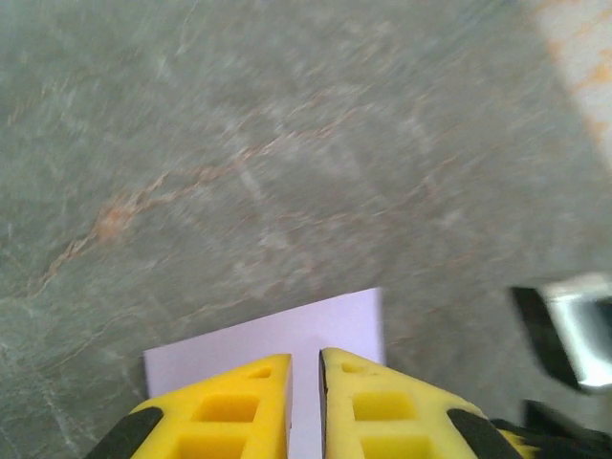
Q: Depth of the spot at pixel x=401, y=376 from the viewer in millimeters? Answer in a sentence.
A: The depth of the spot at pixel x=401, y=376 is 75mm.
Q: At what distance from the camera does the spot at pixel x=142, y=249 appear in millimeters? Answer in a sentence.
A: In camera coordinates, the spot at pixel x=142, y=249 has a depth of 142mm.
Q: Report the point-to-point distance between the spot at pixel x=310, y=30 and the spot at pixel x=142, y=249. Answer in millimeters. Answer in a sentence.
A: The Euclidean distance from the spot at pixel x=310, y=30 to the spot at pixel x=142, y=249 measures 181mm.
